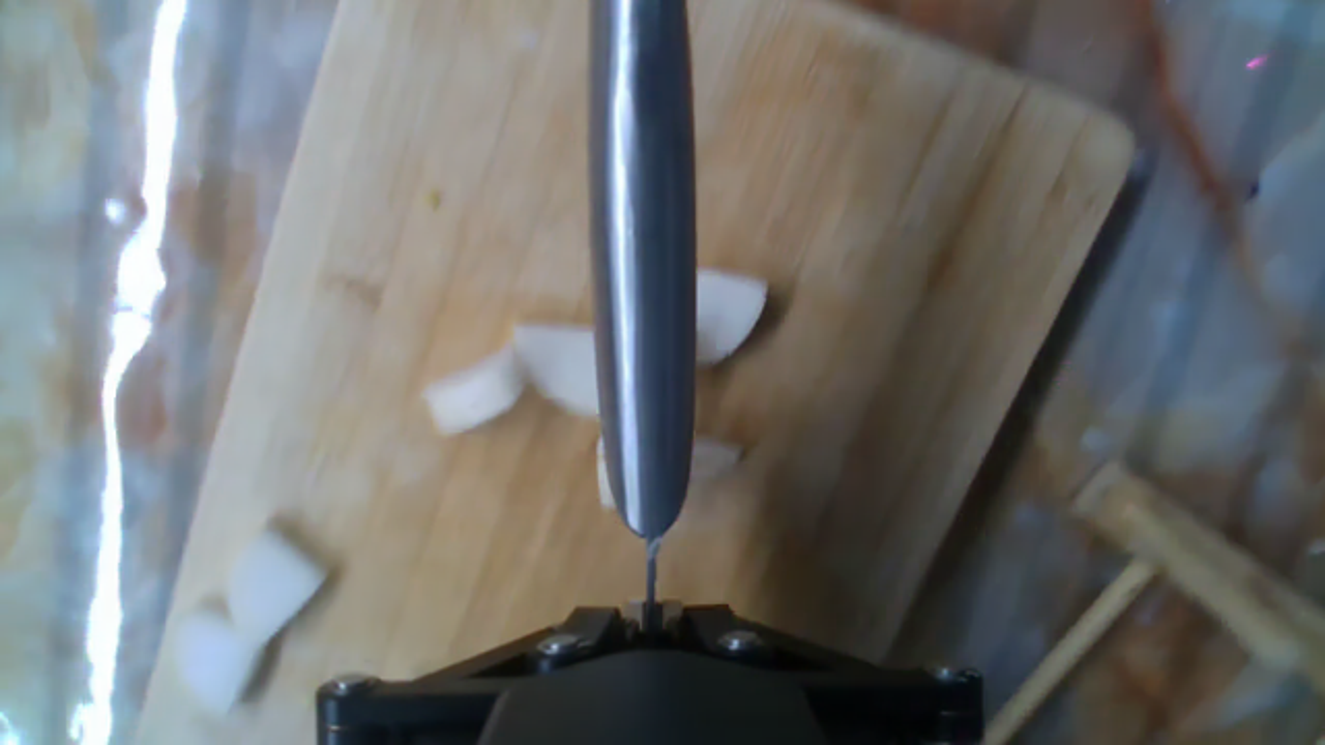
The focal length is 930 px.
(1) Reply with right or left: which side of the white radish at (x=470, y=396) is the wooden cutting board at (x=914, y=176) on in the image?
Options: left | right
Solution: right
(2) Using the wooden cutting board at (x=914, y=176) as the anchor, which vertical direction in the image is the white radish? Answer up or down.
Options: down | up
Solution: down
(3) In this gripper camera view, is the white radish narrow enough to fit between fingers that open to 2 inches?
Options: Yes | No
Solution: Yes
